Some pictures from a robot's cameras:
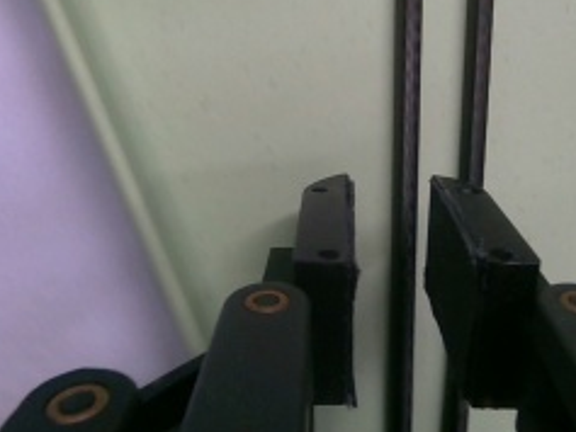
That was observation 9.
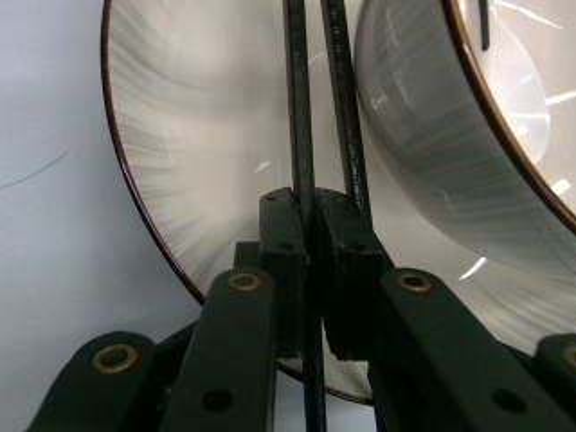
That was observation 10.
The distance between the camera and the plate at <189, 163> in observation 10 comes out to 11 cm.
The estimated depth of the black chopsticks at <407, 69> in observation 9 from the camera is 12 cm.
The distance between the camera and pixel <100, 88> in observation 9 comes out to 10 cm.
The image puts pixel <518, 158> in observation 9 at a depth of 12 cm.
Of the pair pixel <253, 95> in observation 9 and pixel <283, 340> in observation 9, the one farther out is pixel <253, 95> in observation 9.
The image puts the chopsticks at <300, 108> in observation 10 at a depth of 9 cm.
